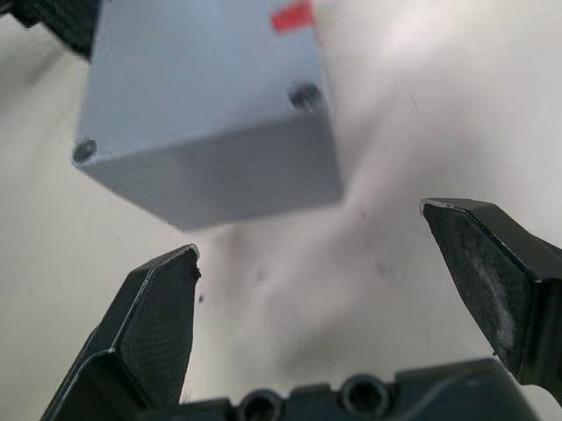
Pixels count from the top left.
What distance is pixel column 241, row 326 from the camera at? Answer in millimetres. Just the number.
=> 114
Compute the depth of pixel column 412, row 45 in camera coordinates. Answer in millimetres. Just the number.
=> 146
Which one is deeper in the image, pixel column 415, row 306 or pixel column 535, row 311?
=> pixel column 415, row 306
So how far away from us is pixel column 422, row 162 in this picture? Answer in millimetres. Just the number.
=> 124
I'd like the distance from the camera to pixel column 294, row 186. Answer in millimetres. Just the number.
=> 115
the camera and pixel column 241, row 281 more than 50 mm apart? (yes/no)
=> Yes
